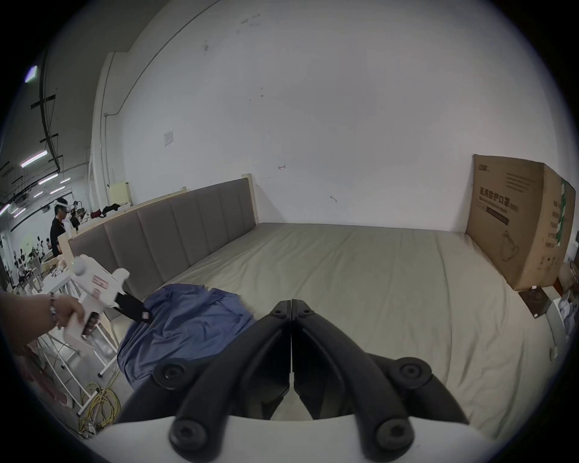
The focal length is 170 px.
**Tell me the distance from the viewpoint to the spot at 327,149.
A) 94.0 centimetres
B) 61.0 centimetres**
A

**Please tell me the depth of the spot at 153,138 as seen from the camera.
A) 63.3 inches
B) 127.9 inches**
A

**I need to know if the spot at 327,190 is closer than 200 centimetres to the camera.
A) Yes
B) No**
A

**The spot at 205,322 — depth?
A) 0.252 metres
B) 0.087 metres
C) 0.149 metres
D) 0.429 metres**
D

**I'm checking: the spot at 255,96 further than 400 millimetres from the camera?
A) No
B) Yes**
B

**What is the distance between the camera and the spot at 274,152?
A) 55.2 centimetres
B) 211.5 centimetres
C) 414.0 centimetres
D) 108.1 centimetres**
D

